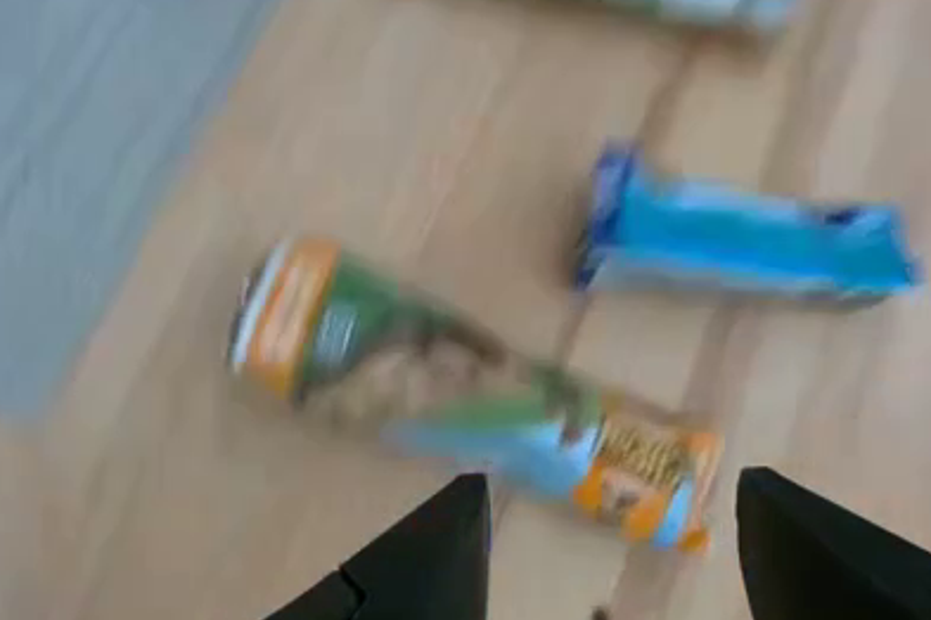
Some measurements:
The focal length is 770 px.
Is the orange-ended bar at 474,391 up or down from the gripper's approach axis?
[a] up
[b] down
b
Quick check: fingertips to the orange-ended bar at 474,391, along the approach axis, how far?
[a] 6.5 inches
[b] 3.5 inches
b
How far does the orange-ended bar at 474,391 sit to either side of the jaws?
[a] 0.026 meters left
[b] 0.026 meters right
a
